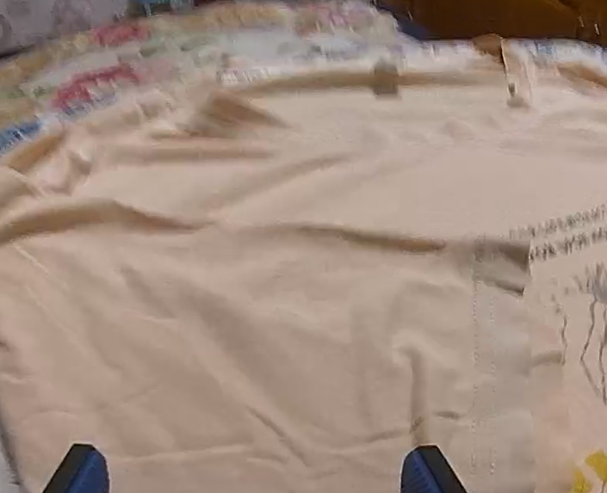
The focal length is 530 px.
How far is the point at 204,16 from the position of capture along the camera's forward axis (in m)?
1.241

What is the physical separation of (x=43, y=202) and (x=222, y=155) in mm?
80

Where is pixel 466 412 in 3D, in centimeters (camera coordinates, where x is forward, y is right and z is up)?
(13.9, 4.7, -4.5)

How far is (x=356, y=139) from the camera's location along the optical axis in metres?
0.246

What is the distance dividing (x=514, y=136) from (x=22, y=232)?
0.780 feet

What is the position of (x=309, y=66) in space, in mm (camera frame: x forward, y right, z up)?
(305, 5, 108)

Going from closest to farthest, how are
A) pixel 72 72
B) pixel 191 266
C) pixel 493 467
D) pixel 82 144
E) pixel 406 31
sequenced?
1. pixel 493 467
2. pixel 191 266
3. pixel 82 144
4. pixel 72 72
5. pixel 406 31

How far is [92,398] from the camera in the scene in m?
0.134

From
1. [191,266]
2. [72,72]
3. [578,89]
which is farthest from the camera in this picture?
[72,72]

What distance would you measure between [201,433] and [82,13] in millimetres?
1967

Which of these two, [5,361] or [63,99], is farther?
[63,99]

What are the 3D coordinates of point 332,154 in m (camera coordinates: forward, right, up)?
(0.233, 0.013, 0.041)

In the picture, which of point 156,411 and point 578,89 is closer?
point 156,411

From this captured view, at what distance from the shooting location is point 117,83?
0.967 meters

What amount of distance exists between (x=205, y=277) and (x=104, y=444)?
6.6 cm

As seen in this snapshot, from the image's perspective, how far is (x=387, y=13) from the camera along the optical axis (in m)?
1.381

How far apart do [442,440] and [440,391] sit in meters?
0.016

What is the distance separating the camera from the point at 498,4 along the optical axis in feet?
5.093

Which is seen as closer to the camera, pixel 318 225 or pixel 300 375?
pixel 300 375

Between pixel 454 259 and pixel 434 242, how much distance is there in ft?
0.034

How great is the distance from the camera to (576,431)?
0.445ft

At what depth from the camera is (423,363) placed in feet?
0.497

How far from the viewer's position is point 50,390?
0.431 ft
